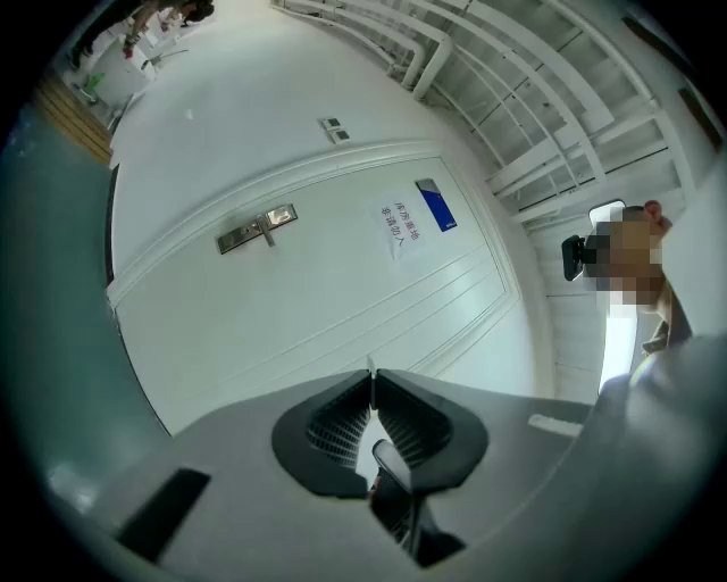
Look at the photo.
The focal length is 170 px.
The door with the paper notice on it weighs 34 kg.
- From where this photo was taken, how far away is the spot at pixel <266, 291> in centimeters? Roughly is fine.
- 59 centimetres.
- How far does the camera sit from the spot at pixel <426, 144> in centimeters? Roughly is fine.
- 77 centimetres.
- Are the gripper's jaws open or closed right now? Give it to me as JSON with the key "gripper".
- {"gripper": "closed"}
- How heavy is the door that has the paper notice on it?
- The door weighs 34 kg.
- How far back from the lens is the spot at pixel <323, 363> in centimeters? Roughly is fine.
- 61 centimetres.
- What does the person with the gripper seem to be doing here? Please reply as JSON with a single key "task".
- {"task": "approaching a closed door, possibly to open or unlock it"}
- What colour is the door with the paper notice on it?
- The door is white.
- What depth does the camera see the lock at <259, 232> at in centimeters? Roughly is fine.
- 58 centimetres.
